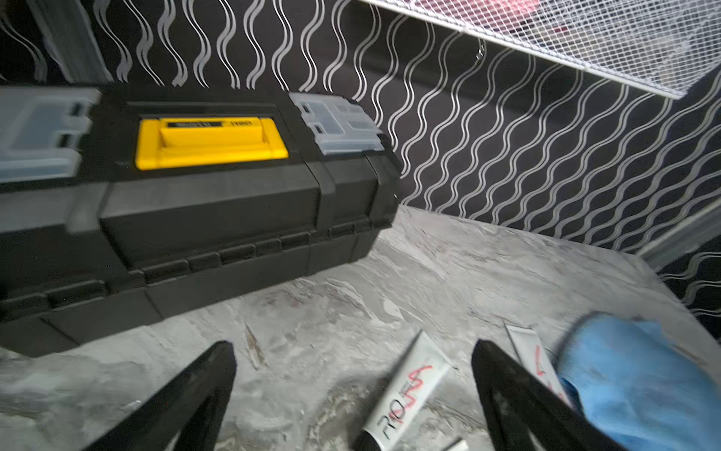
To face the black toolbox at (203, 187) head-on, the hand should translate 0.126m to the left and 0.015m up.
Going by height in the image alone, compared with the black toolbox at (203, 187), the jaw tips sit lower.
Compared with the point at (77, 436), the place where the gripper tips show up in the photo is higher.
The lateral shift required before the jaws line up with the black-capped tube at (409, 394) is 0.060m to the right.
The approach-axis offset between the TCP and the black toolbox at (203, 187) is 0.133m.
